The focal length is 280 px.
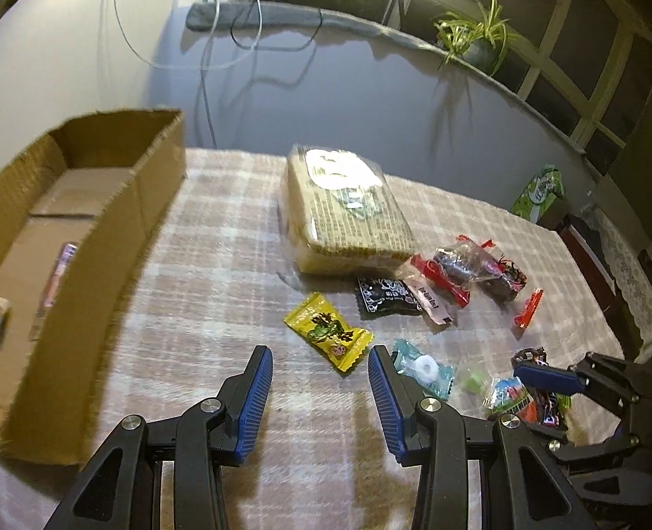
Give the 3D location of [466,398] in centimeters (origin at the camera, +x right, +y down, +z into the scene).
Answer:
(9.4, 8.7, 15.1)

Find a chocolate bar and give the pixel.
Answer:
(59,275)

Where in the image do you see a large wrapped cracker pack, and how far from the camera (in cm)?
(348, 208), 18.0 cm

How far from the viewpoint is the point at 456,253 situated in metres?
0.195

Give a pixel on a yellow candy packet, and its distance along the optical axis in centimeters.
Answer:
(328, 331), 15.3 centimeters

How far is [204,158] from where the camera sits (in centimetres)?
24.6

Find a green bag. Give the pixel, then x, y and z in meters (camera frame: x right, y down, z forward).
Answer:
[539,195], at (0.714, -0.245, 0.704)

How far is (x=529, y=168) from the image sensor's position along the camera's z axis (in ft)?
2.337

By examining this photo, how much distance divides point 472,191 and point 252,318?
87.8cm

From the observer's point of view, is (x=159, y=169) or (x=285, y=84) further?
(x=285, y=84)

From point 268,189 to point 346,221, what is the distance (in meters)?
0.096

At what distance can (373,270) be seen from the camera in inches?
7.26

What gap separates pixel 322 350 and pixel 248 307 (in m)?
0.050

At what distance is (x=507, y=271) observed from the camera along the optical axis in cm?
21.3

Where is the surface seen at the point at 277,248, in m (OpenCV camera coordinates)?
(-0.034, -0.012, 0.193)

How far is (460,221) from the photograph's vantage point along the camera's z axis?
292mm

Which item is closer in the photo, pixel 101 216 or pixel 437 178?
pixel 101 216

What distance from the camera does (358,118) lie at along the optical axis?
2.038ft

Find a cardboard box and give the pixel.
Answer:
(115, 235)

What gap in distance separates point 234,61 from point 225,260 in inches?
22.47

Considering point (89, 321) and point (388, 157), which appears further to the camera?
point (388, 157)

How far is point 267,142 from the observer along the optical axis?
2.156ft
